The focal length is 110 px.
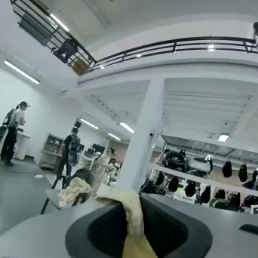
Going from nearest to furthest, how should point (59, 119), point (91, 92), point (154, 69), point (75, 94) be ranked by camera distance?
1. point (154, 69)
2. point (91, 92)
3. point (75, 94)
4. point (59, 119)

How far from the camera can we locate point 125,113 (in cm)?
410.1

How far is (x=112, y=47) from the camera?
3.99 m

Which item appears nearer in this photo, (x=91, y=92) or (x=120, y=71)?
(x=120, y=71)

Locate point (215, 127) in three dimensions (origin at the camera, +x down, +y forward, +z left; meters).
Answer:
(-0.061, 2.654, -2.374)

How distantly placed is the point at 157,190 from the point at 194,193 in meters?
0.76

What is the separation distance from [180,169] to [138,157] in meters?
0.52

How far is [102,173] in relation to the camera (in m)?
2.95

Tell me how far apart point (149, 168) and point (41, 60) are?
3563 millimetres

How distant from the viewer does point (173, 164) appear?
1200 mm

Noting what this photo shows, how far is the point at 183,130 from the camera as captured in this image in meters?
3.58

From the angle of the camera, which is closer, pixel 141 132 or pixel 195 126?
pixel 141 132

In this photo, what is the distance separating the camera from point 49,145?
3638mm

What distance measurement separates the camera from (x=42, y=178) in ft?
7.27

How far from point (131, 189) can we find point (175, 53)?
2.01 m

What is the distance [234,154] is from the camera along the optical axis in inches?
46.07

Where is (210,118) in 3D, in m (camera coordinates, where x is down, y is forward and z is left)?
(-0.276, 2.432, -2.001)
